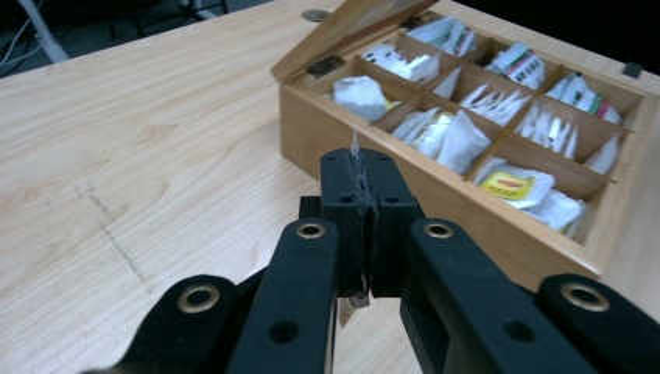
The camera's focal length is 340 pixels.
- farther of the spot at (44, 172) and the spot at (13, 254): The spot at (44, 172).
- measured distance the spot at (402, 257) to the spot at (44, 172): 314 mm.
- d(the spot at (215, 25), the spot at (396, 145)): 381 mm.
- estimated depth of the spot at (480, 273): 63 mm.
